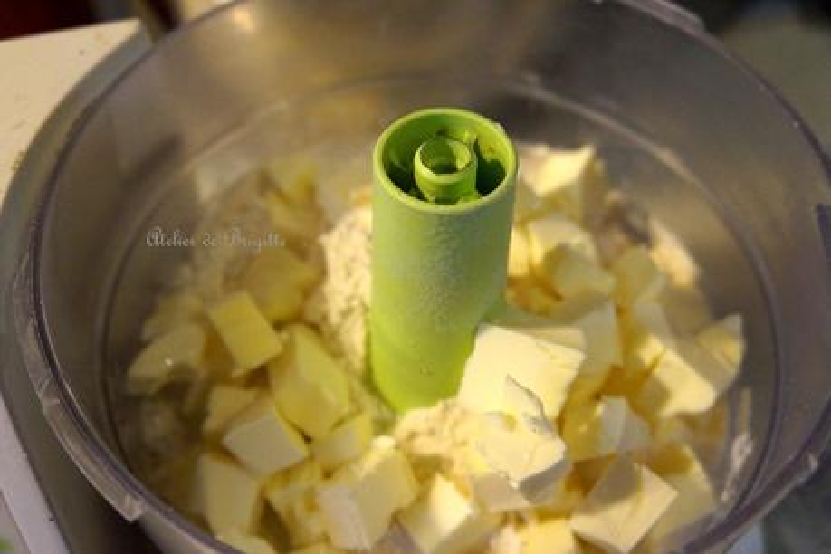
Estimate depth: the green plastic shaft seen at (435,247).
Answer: Roughly 14.4 in.
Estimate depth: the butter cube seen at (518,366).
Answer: Roughly 15.1 in.
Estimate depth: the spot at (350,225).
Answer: Roughly 17.2 in.
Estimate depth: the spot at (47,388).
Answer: Roughly 14.2 in.
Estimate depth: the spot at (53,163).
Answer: Roughly 15.6 in.
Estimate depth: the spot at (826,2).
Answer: Roughly 20.0 in.
